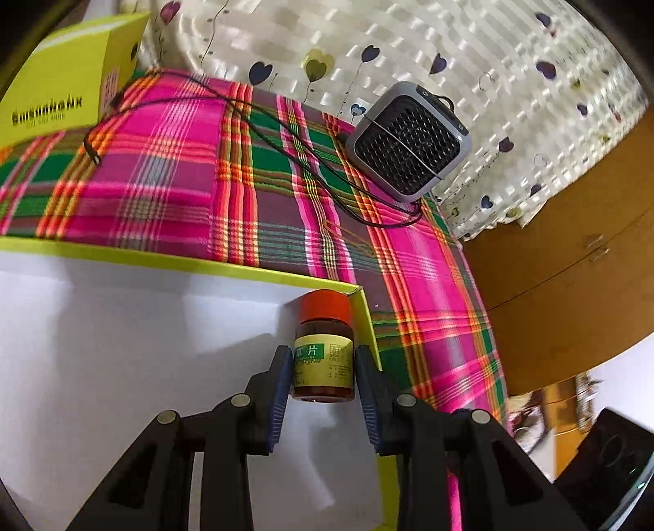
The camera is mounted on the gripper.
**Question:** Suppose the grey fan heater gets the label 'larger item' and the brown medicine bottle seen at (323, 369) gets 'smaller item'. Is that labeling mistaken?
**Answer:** no

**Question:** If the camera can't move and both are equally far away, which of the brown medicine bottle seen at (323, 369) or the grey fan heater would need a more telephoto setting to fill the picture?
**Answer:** the brown medicine bottle

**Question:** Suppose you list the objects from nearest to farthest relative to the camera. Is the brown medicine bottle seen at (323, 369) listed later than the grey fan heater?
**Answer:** no

